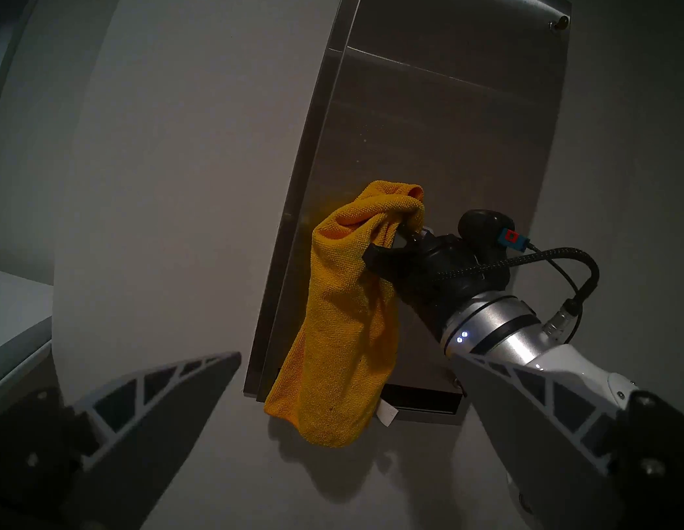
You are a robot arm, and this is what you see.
Is the cloth at (344, 320) less than 50 centimeters away from where the picture was taken?
(A) No (B) Yes
(B) Yes
Find the depth of point (542, 295).
(A) 23.5 centimeters (B) 49.8 centimeters
(B) 49.8 centimeters
depth from camera for point (201, 398)
(A) 8.6 centimeters (B) 16.3 centimeters (C) 4.5 centimeters (D) 31.0 centimeters
(A) 8.6 centimeters
